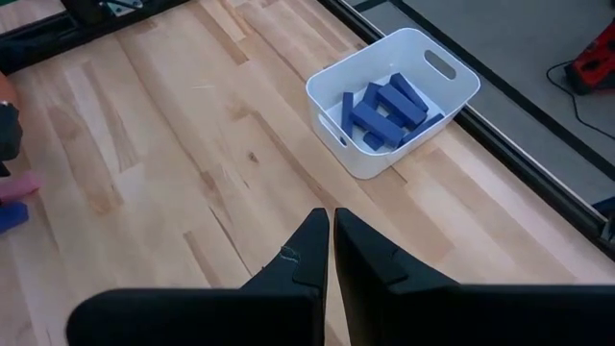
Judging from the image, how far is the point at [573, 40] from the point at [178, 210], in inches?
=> approx. 90.1 inches
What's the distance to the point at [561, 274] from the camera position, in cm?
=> approx. 36.1 centimetres
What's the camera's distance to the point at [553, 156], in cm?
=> approx. 141.2 centimetres
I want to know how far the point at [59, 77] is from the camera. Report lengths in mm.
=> approx. 502 millimetres
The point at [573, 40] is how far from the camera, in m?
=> approx. 1.748 metres
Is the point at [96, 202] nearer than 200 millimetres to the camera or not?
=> nope
